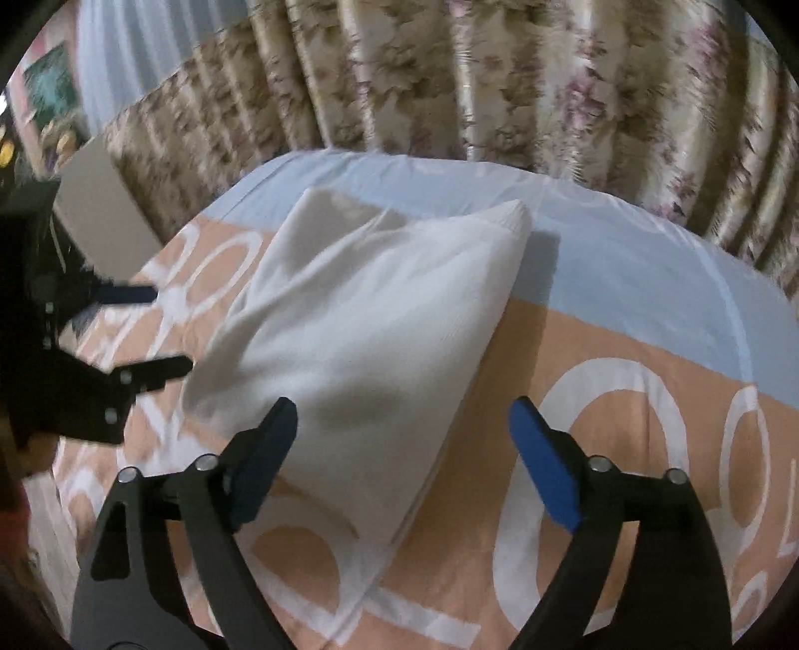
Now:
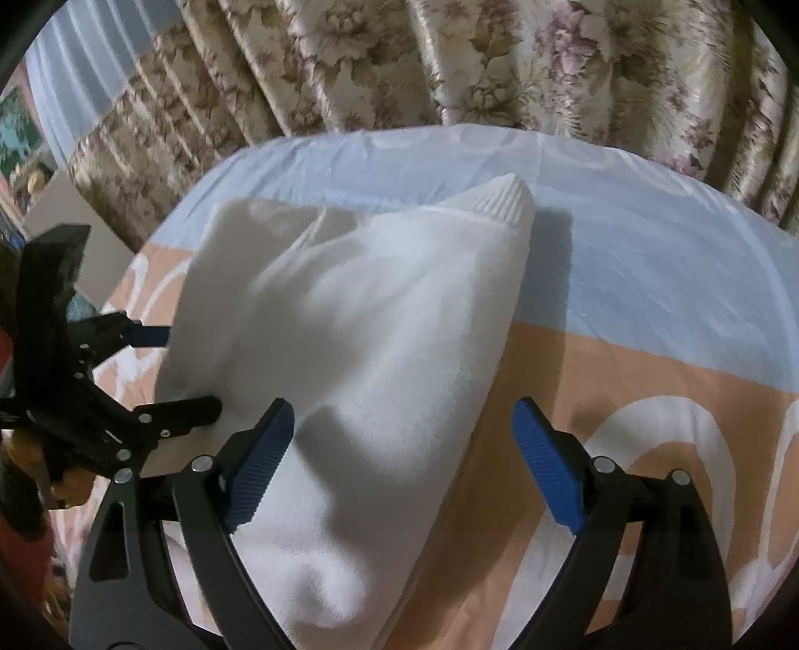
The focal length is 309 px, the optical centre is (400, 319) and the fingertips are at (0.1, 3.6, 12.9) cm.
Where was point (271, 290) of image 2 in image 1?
[335, 260]
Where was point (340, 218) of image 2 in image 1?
[395, 216]
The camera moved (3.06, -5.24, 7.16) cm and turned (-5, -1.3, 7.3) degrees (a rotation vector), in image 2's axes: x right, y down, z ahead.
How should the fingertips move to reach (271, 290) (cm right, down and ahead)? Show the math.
Same point in image 1: (335, 260)
Lens distortion: too large to triangulate
Depth ≈ 16.3 cm
Right of the camera ≈ -7.2 cm
Down from the camera ≈ -1.6 cm
Offset = (right, down, depth) - fingertips = (-7.2, -1.6, 16.3) - (0.1, 3.6, 12.9) = (-7.3, -5.2, 3.4) cm
Between the fingers? no
